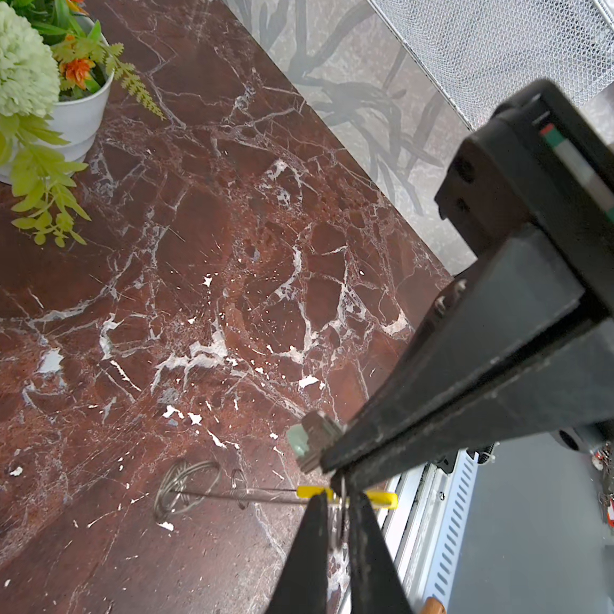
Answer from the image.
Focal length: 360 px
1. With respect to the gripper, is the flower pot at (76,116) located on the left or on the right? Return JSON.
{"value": "left"}
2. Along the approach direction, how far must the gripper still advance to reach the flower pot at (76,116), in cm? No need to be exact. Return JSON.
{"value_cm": 26}
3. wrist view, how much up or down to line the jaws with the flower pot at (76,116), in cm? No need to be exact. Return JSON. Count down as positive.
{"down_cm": -9}
